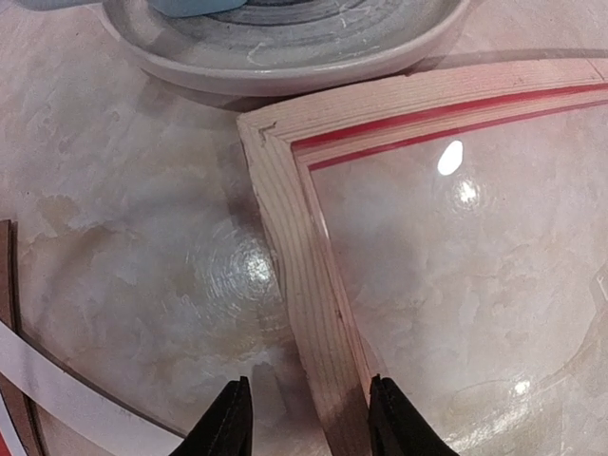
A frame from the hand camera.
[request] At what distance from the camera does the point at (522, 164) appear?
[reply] Roughly 4.8 in
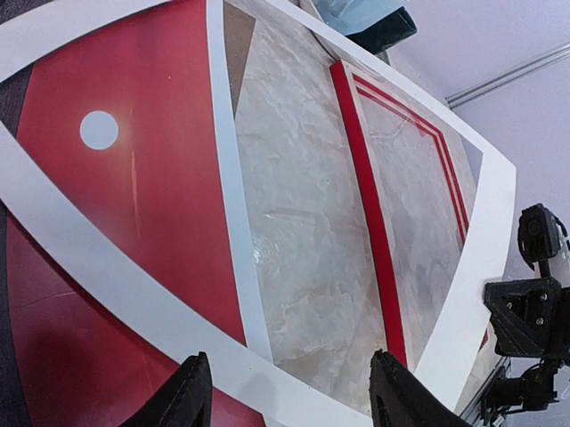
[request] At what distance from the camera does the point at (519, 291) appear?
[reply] Roughly 7.5 in
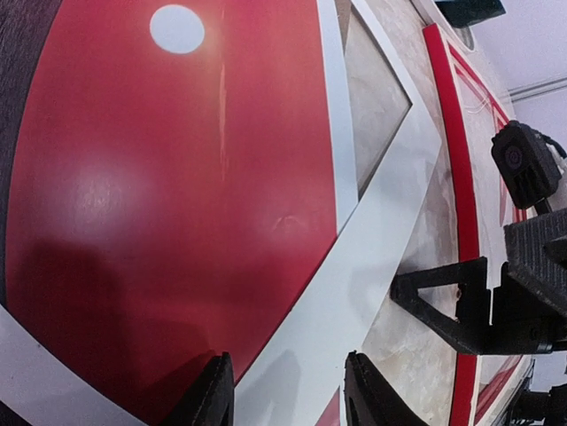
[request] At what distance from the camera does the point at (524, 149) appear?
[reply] Roughly 5.9 in
